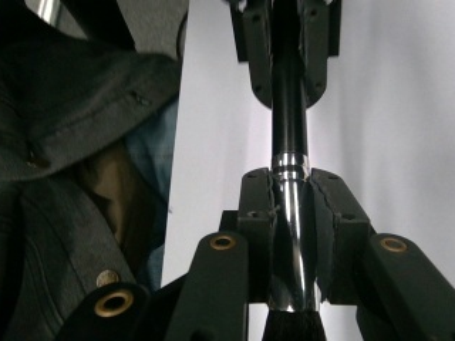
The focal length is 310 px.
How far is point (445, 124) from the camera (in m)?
0.186
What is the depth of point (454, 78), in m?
0.193
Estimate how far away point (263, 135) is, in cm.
20.2
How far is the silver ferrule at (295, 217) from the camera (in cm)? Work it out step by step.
Actual size ≈ 4.3 cm
Edges: (295, 154), (295, 310)
Size in pixels = 310 - 154 = 156 px
Depth = focal length * actual size / size in pixels = 310 * 4.3 / 156 = 8.5 cm
